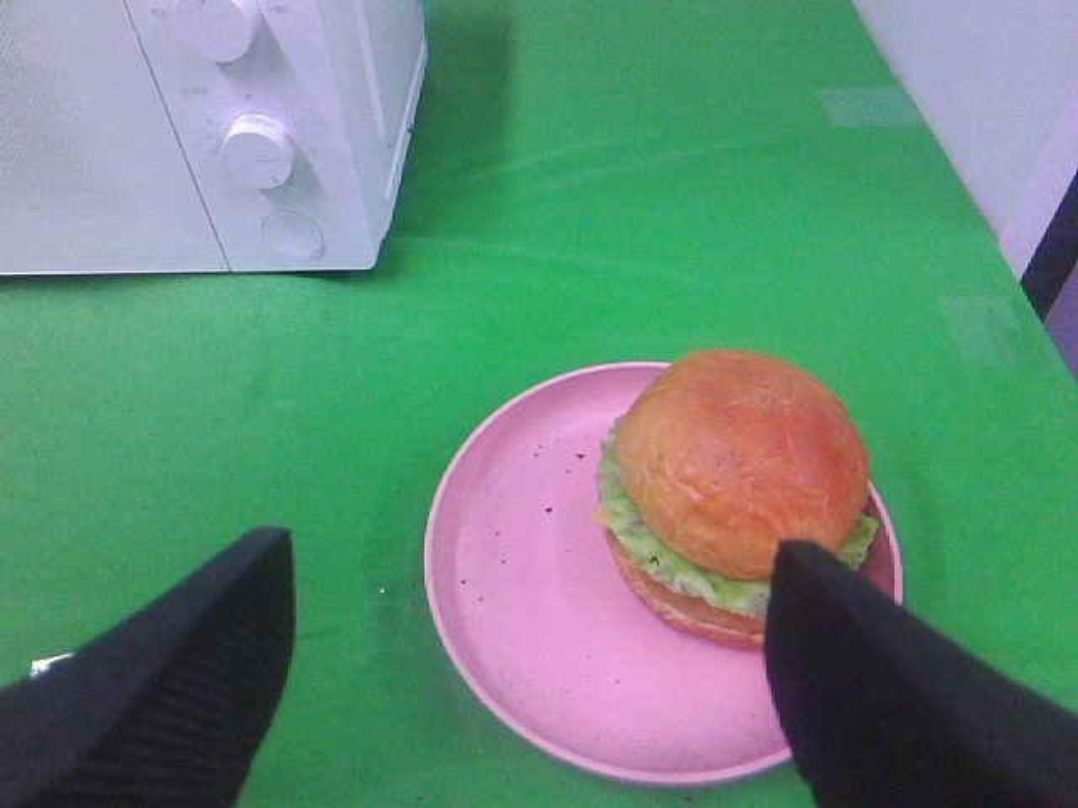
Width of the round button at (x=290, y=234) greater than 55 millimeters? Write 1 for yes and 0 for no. 0
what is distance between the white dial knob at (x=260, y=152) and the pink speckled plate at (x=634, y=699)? Approximately 327 millimeters.
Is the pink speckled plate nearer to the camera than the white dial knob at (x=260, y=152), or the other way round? The pink speckled plate.
